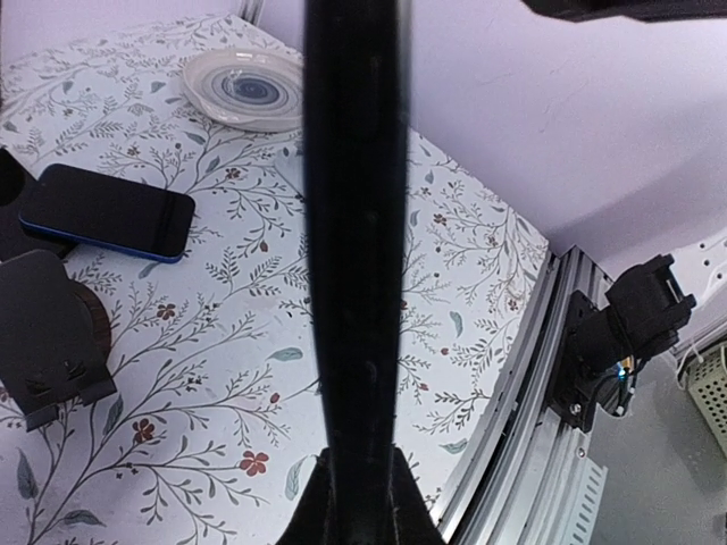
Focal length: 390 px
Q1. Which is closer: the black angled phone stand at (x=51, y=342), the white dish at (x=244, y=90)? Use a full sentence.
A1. For the black angled phone stand at (x=51, y=342) versus the white dish at (x=244, y=90), closer to the camera is the black angled phone stand.

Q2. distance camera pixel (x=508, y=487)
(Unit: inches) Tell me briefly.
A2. Along the camera's viewing axis, pixel (x=508, y=487) is 10.6 inches out.

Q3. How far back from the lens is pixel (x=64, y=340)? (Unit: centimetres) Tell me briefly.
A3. Pixel (x=64, y=340) lies at roughly 17.5 centimetres from the camera.

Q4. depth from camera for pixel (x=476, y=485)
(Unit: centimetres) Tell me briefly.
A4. The depth of pixel (x=476, y=485) is 26.5 centimetres.

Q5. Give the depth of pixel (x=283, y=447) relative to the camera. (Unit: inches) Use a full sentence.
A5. Relative to the camera, pixel (x=283, y=447) sits at a depth of 9.2 inches.

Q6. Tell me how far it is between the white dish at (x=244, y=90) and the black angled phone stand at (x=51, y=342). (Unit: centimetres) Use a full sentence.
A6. The 3D distance between the white dish at (x=244, y=90) and the black angled phone stand at (x=51, y=342) comes to 37.6 centimetres.

